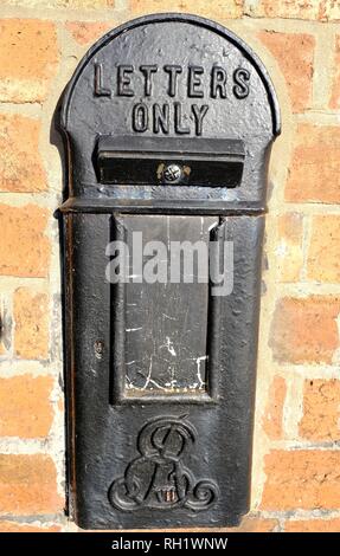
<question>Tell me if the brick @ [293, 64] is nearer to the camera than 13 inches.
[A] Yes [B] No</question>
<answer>[B] No</answer>
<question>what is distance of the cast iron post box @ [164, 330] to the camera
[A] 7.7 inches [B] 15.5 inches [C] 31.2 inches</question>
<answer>[C] 31.2 inches</answer>
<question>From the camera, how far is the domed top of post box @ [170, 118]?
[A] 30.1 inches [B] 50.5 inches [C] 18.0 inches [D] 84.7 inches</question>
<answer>[A] 30.1 inches</answer>
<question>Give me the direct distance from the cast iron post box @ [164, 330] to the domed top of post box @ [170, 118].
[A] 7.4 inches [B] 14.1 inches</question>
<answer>[A] 7.4 inches</answer>
